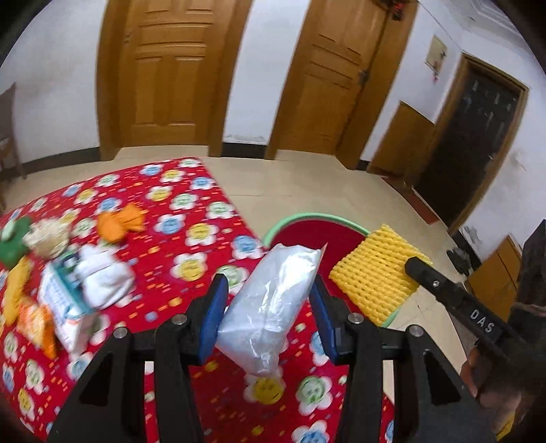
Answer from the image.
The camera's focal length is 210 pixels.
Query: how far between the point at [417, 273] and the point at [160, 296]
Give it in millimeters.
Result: 240 mm
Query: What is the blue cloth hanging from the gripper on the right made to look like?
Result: The cloth is yellow, not blue.
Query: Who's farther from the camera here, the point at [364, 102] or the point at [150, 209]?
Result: the point at [364, 102]
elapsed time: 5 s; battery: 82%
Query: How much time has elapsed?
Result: 5 s
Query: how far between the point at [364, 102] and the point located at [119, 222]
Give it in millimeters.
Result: 2133 mm
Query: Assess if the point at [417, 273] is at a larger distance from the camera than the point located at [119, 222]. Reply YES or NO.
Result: NO
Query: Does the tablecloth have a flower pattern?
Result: Yes, it is covered with flowers.
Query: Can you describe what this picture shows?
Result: Black gripper fingers hold a pale plastic-looking item near a table with a red floral cloth and assorted objects, while another robot arm holds a yellow cloth over a round bin in a room with wooden doors.
